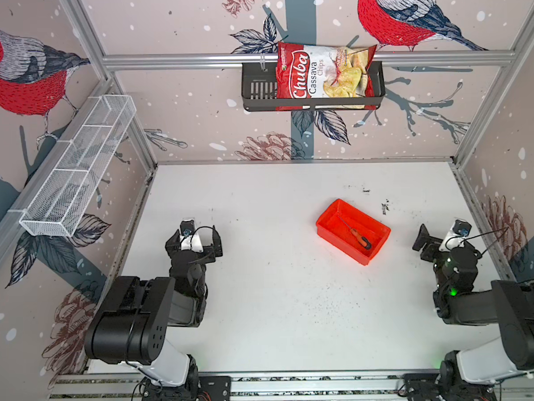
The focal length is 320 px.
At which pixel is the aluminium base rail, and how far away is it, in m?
(272, 395), 0.759 m
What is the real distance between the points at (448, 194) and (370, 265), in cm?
42.2
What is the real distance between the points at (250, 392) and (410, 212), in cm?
71.1
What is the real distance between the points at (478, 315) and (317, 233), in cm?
50.5
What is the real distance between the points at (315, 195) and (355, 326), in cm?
44.9
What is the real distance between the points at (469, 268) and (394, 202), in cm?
43.5
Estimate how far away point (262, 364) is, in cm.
80.4
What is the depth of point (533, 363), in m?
0.446
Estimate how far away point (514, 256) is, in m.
0.985
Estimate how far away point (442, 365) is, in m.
0.692
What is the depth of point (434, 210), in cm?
107.6
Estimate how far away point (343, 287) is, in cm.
91.9
